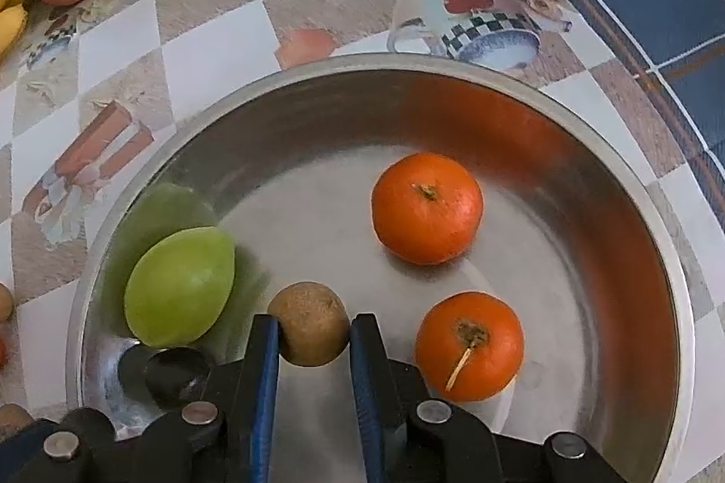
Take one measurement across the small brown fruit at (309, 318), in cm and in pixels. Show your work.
True size ≈ 2.5 cm
Opposite edges: (298, 283), (324, 365)
Apparent size = √((324 - 298)² + (365 - 283)²) = 86 px
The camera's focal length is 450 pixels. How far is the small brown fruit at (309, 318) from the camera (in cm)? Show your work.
Depth = focal length × true size / apparent size = 450 × 2.5 / 86 = 13.1 cm
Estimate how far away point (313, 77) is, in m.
0.174
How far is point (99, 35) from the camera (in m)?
0.277
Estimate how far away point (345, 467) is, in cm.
15.3
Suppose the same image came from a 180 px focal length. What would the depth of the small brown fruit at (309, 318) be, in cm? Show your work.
Depth = focal length × true size / apparent size = 180 × 2.5 / 86 = 5.2 cm
